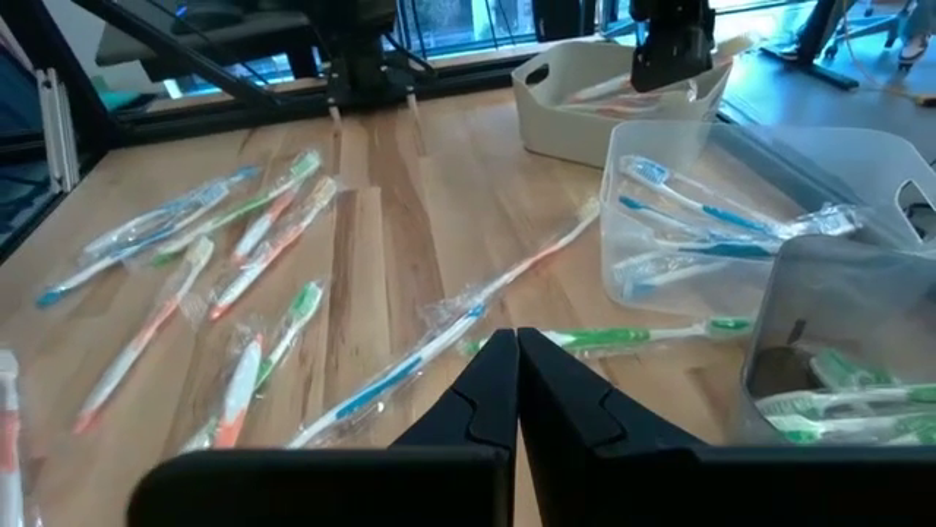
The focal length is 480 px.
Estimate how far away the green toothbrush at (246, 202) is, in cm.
46.3
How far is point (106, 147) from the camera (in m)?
0.622
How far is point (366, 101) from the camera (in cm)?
64.7
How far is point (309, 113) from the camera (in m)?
0.655
